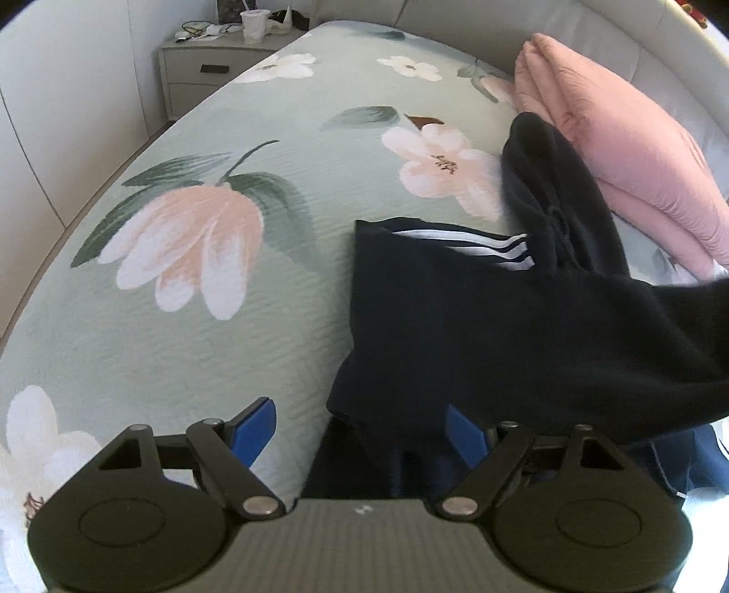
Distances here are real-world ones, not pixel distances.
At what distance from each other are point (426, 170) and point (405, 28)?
682mm

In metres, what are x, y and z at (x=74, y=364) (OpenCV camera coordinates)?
(-0.253, 0.035, 0.222)

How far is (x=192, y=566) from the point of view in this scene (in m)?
0.04

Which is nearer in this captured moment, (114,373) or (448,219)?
(114,373)

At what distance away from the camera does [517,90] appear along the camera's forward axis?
2.097ft

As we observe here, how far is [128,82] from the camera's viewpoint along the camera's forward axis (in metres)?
0.73

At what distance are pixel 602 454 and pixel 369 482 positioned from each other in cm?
17.9

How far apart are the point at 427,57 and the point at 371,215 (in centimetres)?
64.4

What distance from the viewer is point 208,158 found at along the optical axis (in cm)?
35.7

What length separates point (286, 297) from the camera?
29.5 centimetres

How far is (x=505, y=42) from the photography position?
2.164 ft

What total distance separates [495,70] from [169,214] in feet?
3.07

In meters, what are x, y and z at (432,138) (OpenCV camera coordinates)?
(0.104, -0.285, 0.473)

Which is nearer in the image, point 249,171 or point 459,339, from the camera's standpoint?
point 459,339

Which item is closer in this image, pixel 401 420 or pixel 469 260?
pixel 401 420

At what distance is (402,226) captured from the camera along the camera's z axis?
346 mm

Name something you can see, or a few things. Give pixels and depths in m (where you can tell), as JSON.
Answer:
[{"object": "folded pink blanket", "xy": [638, 151], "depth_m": 0.402}, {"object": "drawer", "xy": [205, 73], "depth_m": 0.828}, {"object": "white cup", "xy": [253, 25]}]

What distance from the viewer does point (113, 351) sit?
23.7 cm
